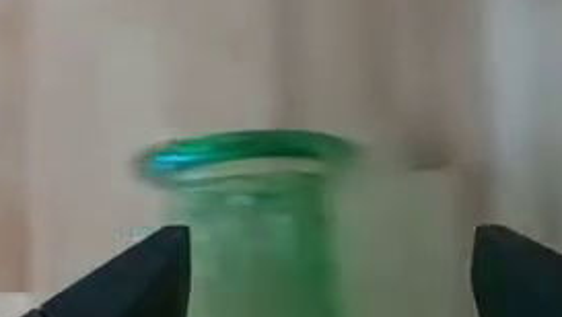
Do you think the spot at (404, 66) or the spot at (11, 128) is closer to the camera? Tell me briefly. Closer: the spot at (404, 66)
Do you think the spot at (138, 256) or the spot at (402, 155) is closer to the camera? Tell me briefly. Closer: the spot at (138, 256)
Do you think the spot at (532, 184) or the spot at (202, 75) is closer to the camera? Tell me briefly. Closer: the spot at (532, 184)
